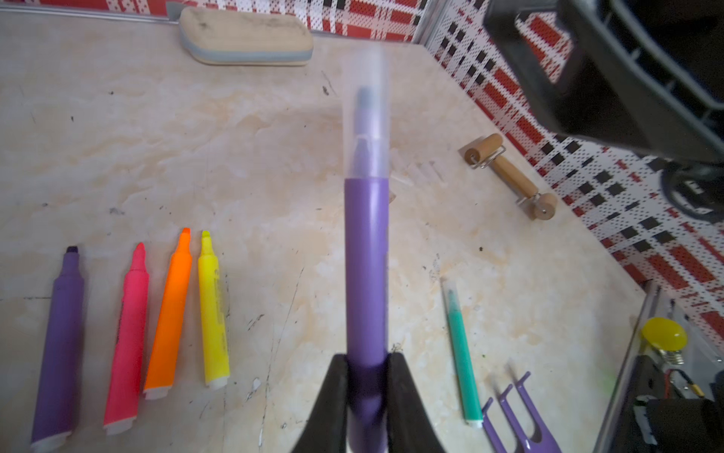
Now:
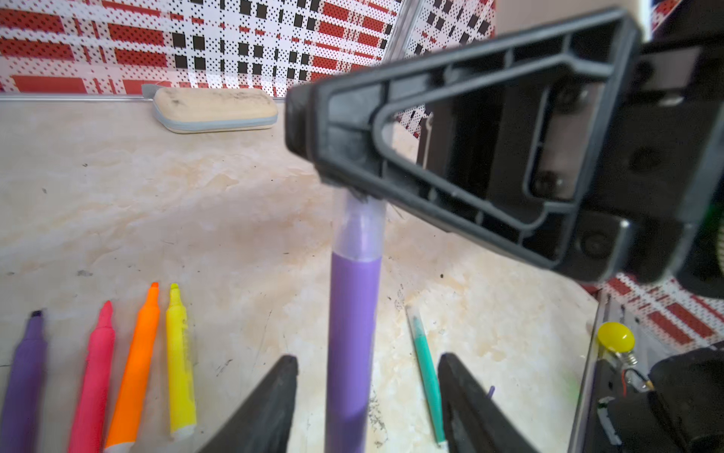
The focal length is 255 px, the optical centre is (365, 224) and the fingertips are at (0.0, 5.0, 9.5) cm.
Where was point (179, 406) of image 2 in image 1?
[213, 356]
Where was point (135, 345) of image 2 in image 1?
[169, 290]
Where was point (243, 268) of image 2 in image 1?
[274, 221]
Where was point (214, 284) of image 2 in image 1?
[245, 235]
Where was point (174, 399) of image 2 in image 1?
[208, 349]
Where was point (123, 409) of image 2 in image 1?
[160, 354]
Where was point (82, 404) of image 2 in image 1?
[120, 345]
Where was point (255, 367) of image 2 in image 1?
[286, 324]
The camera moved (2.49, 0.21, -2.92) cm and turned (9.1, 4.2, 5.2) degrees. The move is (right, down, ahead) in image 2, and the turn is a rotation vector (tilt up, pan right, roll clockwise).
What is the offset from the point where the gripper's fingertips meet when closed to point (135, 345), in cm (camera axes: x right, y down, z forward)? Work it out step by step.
In image 1: (169, 290)
Lens distortion: small, but non-square pixels can throw off triangulation
Depth: about 20.6 cm
Right of the camera: about -18.7 cm
Down from the camera: about 9.2 cm
Offset = (right, down, depth) - fingertips = (-18.7, 9.2, 20.6) - (0.0, 5.0, 9.5) = (-18.7, 4.2, 11.1) cm
Between the fingers? no
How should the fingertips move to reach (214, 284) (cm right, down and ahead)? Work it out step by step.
In image 1: (245, 235)
Lens distortion: small
Without the rotation = (245, 235) rotated by (-9.1, -4.2, -5.2) degrees = (222, 290)
Parallax in x = 222 - 214 = 8 px, too small to triangulate
Depth: about 26.6 cm
Right of the camera: about -15.8 cm
Down from the camera: about 5.9 cm
Offset = (right, down, depth) - fingertips = (-15.8, 5.9, 26.6) - (0.0, 5.0, 9.5) = (-15.8, 0.9, 17.1) cm
Between the fingers? no
